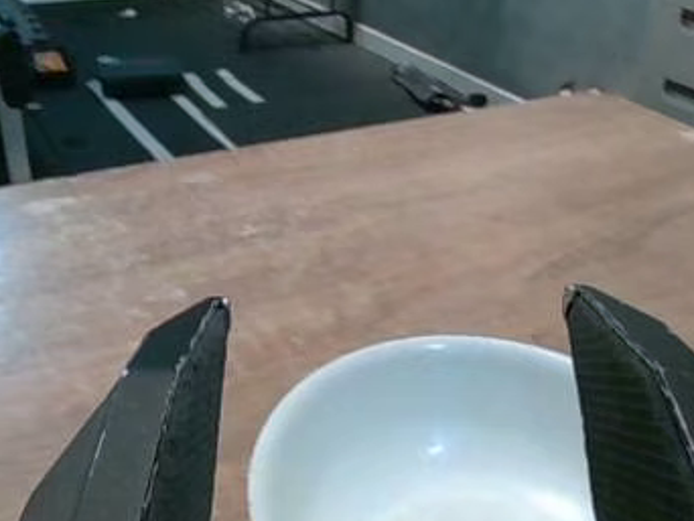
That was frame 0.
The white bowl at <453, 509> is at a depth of 299mm.
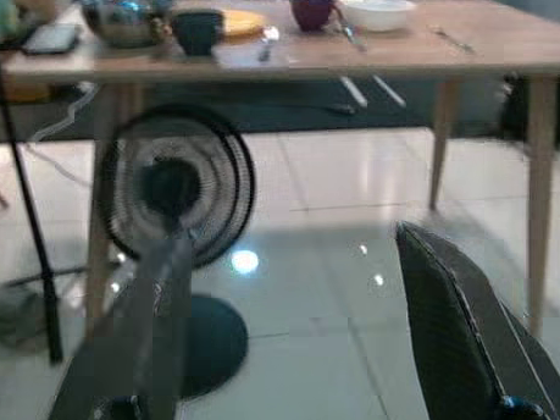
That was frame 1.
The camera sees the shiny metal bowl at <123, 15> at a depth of 787mm.
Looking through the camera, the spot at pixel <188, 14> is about 775mm away.
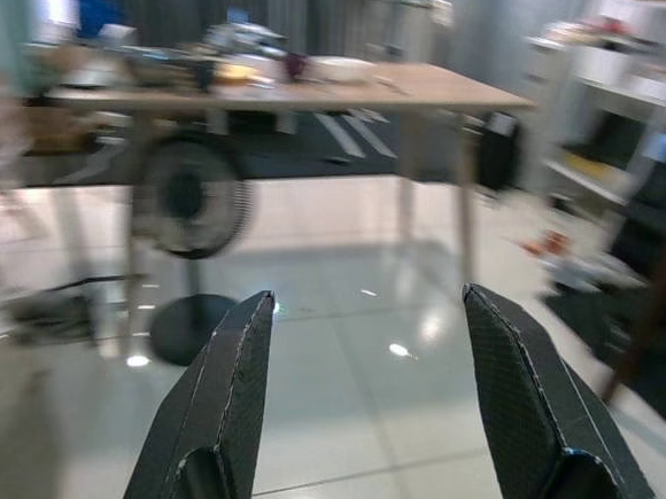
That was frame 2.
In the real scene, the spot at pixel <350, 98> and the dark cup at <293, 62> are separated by 231mm, point to point.
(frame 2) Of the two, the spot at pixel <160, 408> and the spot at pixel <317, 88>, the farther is the spot at pixel <317, 88>.
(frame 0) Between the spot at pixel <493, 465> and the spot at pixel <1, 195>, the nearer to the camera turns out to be the spot at pixel <493, 465>.
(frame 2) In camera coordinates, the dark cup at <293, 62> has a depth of 1173mm.
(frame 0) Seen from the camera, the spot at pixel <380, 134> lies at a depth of 647mm.
